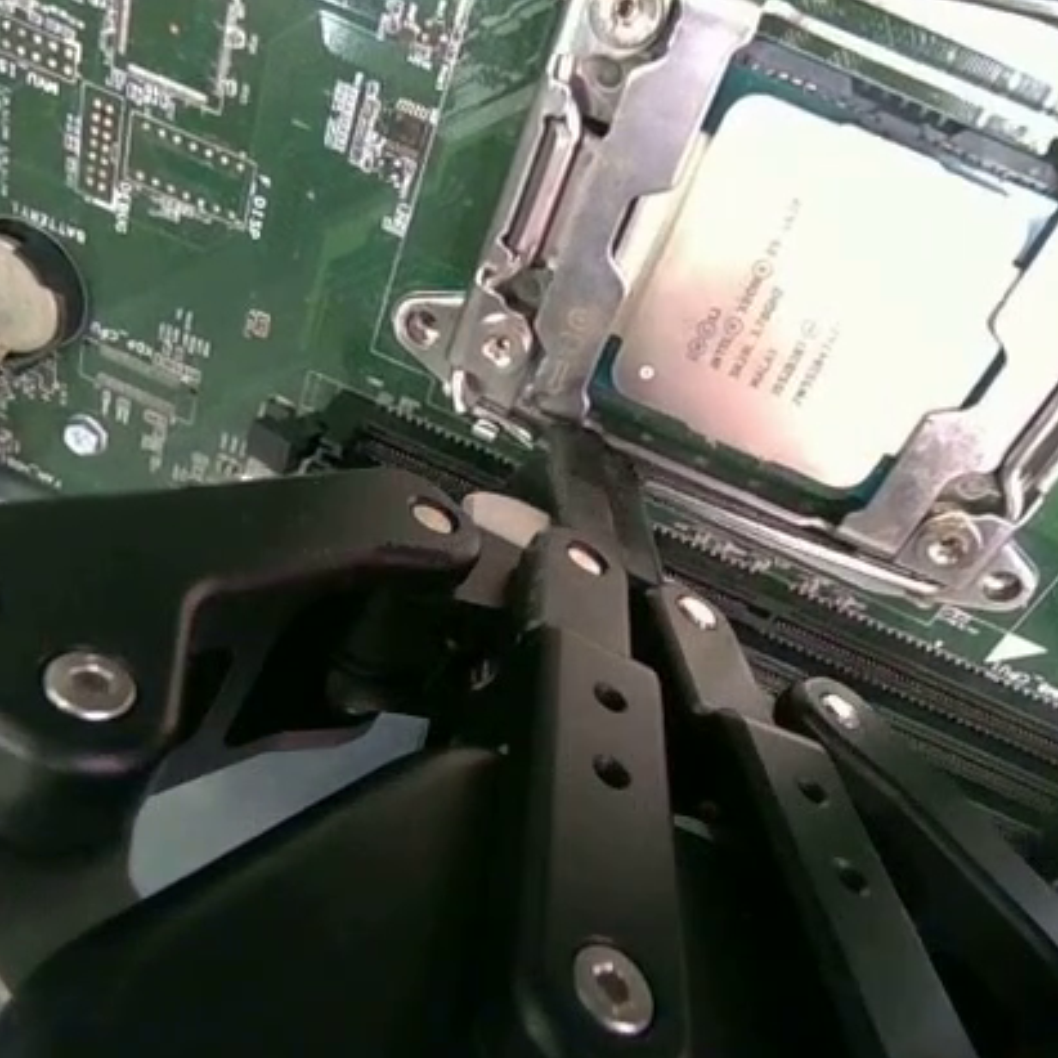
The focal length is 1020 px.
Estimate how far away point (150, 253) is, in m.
0.16
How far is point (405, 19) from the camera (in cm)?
13.2
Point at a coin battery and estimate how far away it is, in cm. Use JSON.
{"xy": [14, 287], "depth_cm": 16.2}
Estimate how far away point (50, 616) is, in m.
0.07
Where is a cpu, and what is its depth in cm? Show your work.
Location: (835, 276)
Edges: (665, 238), (989, 363)
Span in the image = √((989 - 665)² + (363 - 238)²) = 347 px
Physical span ≈ 4.5 cm
Depth = focal length × physical span / span in the image = 1020 × 4.5 / 347 = 13.2 cm
